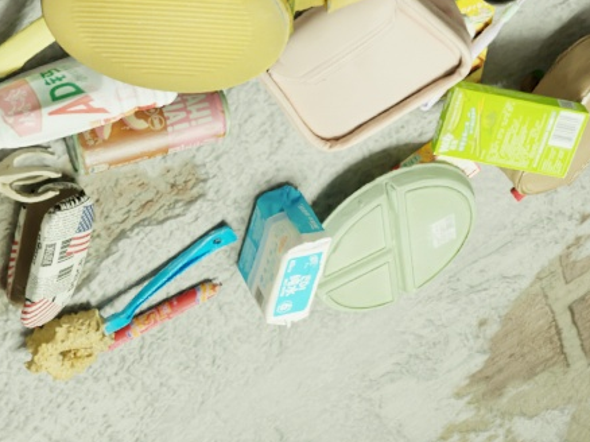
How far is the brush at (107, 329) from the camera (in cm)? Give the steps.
Edges: (28, 362), (236, 241)
True size across the line of sight ≈ 25.7 cm
Apparent size = √((236 - 28)² + (362 - 241)²) = 241 px
Focal length ≈ 1240 px
Depth = focal length × true size / apparent size = 1240 × 25.7 / 241 = 132.2 cm
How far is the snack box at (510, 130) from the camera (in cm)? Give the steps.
Edges: (440, 116), (578, 143)
True size across the line of sight ≈ 15.3 cm
Apparent size = √((578 - 440)² + (143 - 116)²) = 141 px
Depth = focal length × true size / apparent size = 1240 × 15.3 / 141 = 134.6 cm
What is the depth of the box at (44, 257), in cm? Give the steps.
Edges: (63, 191), (33, 328)
True size across the line of sight ≈ 13.5 cm
Apparent size = √((63 - 33)² + (328 - 191)²) = 140 px
Depth = focal length × true size / apparent size = 1240 × 13.5 / 140 = 119.6 cm
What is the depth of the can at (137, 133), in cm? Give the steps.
Edges: (69, 154), (228, 109)
True size across the line of sight ≈ 15.4 cm
Apparent size = √((228 - 69)² + (154 - 109)²) = 165 px
Depth = focal length × true size / apparent size = 1240 × 15.4 / 165 = 115.7 cm
